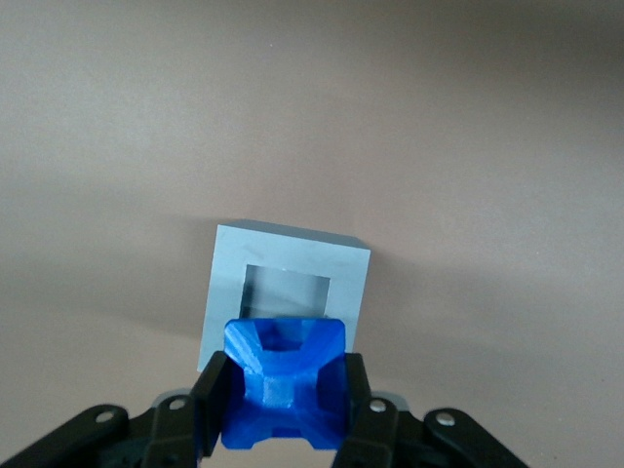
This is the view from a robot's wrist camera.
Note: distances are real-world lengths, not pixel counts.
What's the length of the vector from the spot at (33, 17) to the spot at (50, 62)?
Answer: 3.4 cm
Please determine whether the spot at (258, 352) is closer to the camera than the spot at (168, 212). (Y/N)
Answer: Y
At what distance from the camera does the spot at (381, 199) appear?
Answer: 29.8 cm
